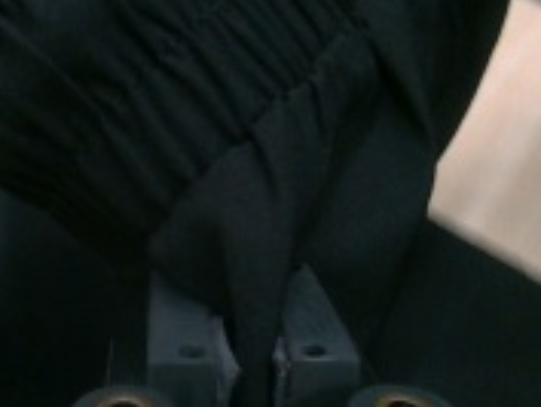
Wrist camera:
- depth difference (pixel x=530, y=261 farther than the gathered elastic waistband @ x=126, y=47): 22.4 cm
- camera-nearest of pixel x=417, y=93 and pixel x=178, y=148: pixel x=178, y=148
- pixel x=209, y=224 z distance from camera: 9.1 cm
